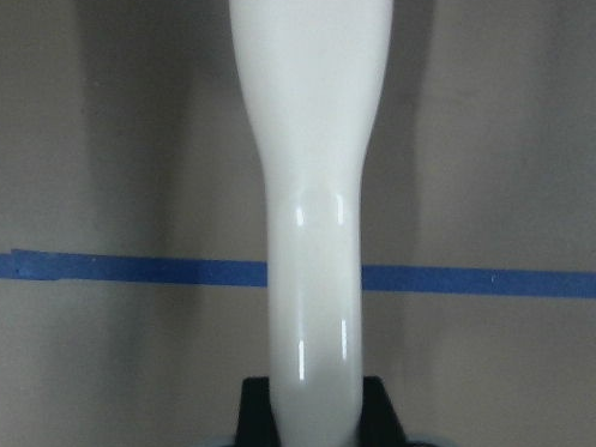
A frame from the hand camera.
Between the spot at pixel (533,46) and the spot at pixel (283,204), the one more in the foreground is the spot at pixel (283,204).
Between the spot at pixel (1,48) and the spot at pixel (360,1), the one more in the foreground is the spot at pixel (360,1).
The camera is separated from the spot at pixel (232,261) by 20cm.
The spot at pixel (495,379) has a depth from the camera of 22cm.
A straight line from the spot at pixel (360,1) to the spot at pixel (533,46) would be 8cm long.
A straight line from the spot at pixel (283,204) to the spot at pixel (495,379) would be 13cm long.
